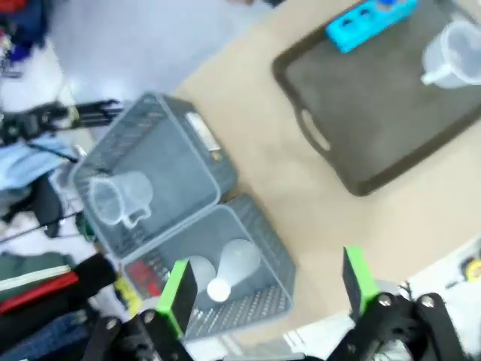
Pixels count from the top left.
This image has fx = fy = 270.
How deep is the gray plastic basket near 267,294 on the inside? about 0.120 m
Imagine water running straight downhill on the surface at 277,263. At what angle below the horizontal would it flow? about 83 degrees
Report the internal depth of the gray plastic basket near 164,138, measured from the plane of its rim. about 0.120 m
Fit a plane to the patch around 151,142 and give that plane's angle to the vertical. about 89 degrees
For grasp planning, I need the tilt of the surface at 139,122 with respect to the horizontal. about 87 degrees
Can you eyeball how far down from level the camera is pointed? about 69 degrees
